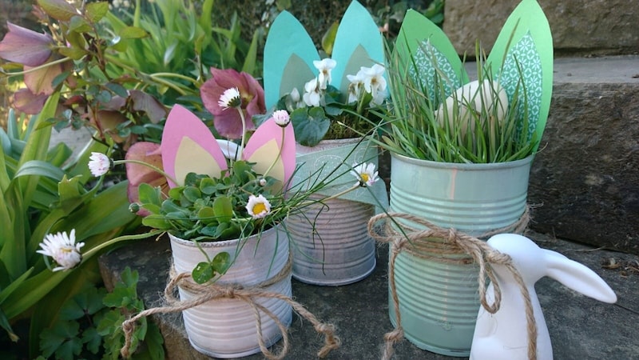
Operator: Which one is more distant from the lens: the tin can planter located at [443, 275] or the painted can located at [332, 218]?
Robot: Looks like the painted can.
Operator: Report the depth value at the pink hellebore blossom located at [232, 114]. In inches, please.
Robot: About 19.1 inches from the camera.
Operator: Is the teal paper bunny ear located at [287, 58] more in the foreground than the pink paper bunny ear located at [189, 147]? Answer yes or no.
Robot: no
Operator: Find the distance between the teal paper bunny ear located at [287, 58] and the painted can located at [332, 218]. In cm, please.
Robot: Approximately 13.4 centimeters.
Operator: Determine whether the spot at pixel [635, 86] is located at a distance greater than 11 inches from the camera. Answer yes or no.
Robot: yes
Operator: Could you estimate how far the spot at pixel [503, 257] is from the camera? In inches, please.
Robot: It's about 13.0 inches away.
